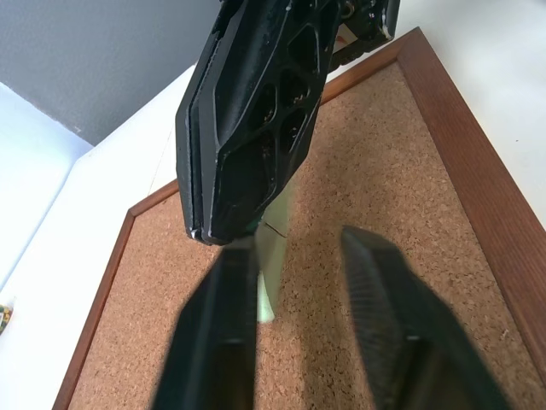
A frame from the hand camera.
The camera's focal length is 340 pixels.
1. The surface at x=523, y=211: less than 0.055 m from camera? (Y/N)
N
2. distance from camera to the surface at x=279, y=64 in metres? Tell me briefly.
Roughly 0.081 m.
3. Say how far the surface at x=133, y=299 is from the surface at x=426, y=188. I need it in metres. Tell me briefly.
Estimated: 0.205 m.
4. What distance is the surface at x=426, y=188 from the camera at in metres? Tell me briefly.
Maybe 0.139 m.
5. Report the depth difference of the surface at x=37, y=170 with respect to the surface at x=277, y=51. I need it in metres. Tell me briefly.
The surface at x=37, y=170 is farther by 0.653 m.
